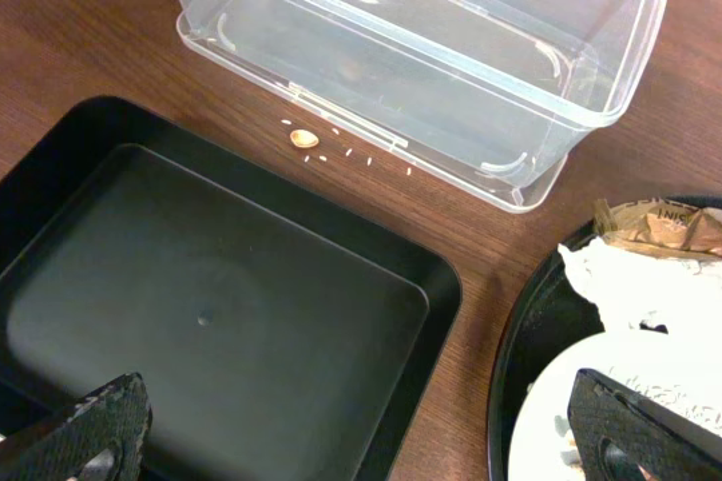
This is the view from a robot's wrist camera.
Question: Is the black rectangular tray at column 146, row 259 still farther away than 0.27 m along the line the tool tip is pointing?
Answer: no

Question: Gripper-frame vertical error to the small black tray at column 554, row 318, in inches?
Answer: down by 4.0 in

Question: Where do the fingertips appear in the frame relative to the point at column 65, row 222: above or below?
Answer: below

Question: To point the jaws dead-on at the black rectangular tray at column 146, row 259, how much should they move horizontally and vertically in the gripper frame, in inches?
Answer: left by 5.5 in / down by 2.4 in

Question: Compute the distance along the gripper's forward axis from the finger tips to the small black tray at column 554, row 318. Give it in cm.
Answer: 16.8 cm

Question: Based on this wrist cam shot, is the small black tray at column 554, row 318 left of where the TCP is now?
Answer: no

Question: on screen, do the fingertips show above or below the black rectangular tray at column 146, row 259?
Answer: below

